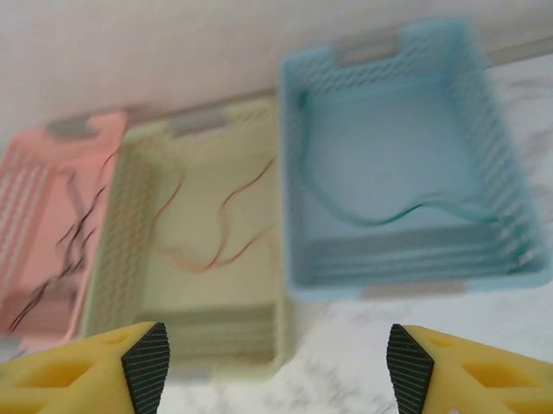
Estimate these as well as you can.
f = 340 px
**Of the right or left border of the picture, which does the blue basket located at (x=406, y=190) sit nearer to?
a) right
b) left**
a

**To keep a napkin apart from the blue basket located at (x=406, y=190), which side of the photo, left or right, should it be placed on?
a) left
b) right**
a

